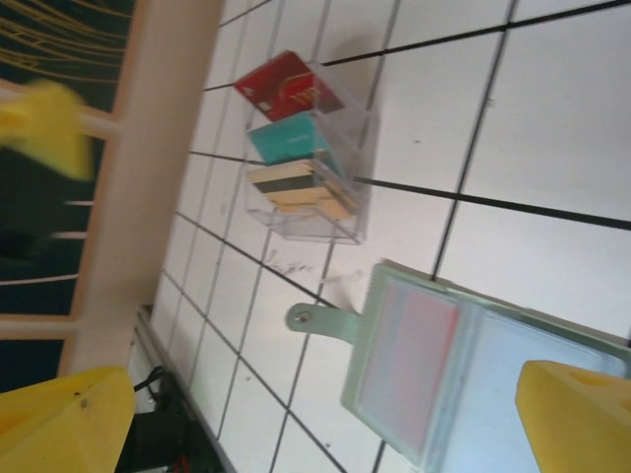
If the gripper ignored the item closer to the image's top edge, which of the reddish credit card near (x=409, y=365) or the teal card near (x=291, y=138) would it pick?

the reddish credit card

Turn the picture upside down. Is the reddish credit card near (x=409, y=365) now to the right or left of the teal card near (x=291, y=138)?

left

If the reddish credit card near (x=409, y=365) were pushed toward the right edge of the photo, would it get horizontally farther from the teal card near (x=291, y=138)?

yes

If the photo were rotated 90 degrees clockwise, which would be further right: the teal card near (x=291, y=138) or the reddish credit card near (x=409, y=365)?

the teal card

